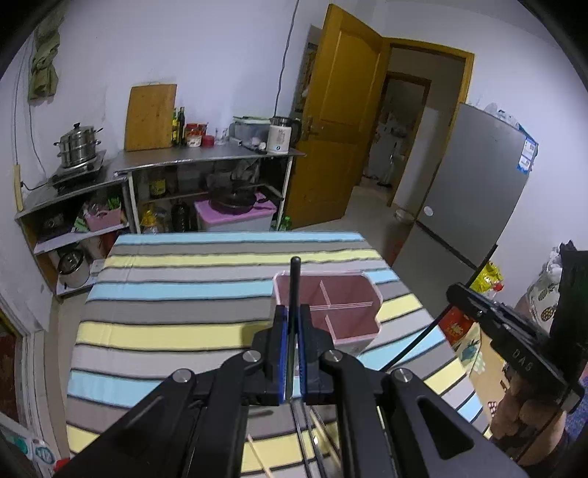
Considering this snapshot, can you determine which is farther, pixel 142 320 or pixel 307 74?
pixel 307 74

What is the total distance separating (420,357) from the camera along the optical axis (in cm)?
36.6

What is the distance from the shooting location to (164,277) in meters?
0.415

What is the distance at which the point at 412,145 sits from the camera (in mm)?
2463

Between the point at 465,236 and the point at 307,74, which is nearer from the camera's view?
the point at 465,236

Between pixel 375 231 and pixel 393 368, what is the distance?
2139 millimetres

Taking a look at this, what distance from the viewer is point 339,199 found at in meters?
2.169

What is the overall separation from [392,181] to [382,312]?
3.771 meters

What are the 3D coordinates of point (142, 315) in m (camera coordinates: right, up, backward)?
(-0.267, -0.114, -0.334)

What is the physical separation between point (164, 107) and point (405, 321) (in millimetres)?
1588

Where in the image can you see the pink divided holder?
[342, 305]

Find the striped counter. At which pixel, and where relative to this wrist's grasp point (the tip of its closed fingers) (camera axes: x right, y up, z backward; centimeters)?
(176,294), offset (-21.8, -4.6, -26.0)

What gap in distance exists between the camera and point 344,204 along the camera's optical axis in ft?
7.447

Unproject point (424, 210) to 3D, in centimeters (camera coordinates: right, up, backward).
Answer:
(76.0, 24.2, -110.9)

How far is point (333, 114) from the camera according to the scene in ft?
4.827

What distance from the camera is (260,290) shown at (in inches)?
17.58

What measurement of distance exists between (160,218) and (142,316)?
1.288 m

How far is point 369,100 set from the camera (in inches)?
61.21

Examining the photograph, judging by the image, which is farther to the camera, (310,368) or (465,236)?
(465,236)
